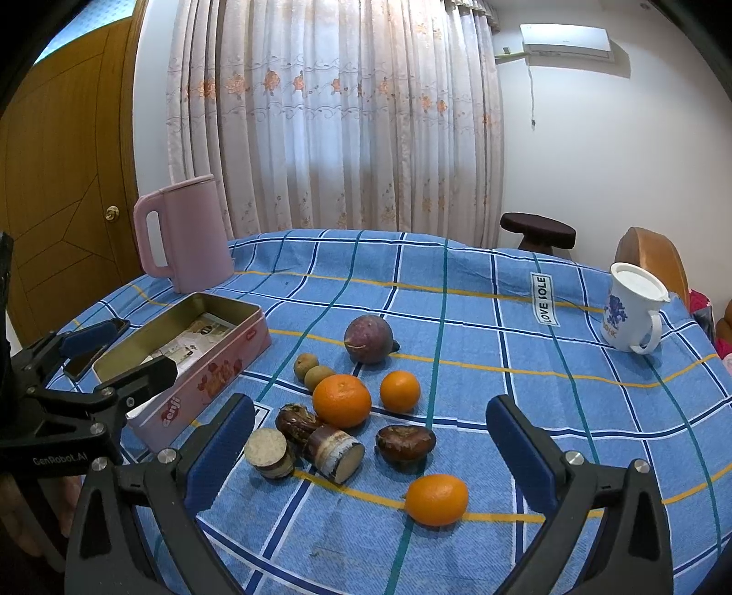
Of the spot at (170,294) and the spot at (363,199), the shallower in depth is the spot at (170,294).
The distance of the spot at (337,161) from the spot at (325,379) is about 49.8 inches.
The spot at (325,379) lies at roughly 8.8 inches from the camera.
A string stretched from the spot at (245,154) to the spot at (426,131) would measure 43.6 inches.
The camera sees the spot at (337,161) at a depth of 47.4 inches.
Ranking the spot at (245,154) and the spot at (426,131) by depth, the farther comes out as the spot at (426,131).
